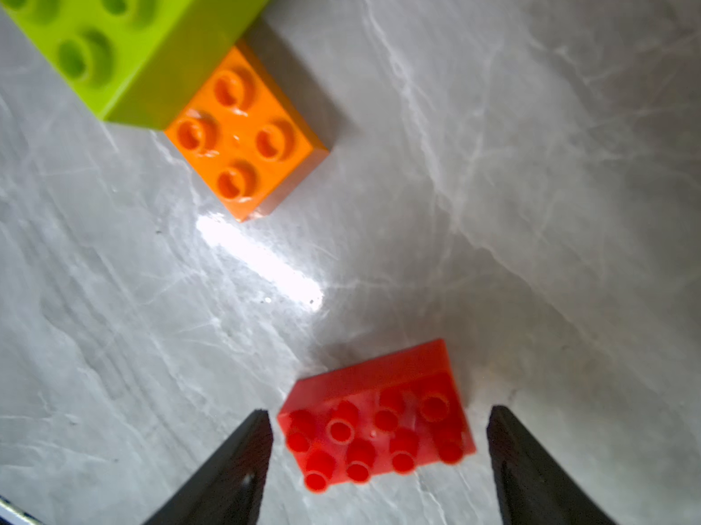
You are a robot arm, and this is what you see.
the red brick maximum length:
2 inches
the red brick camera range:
4 inches
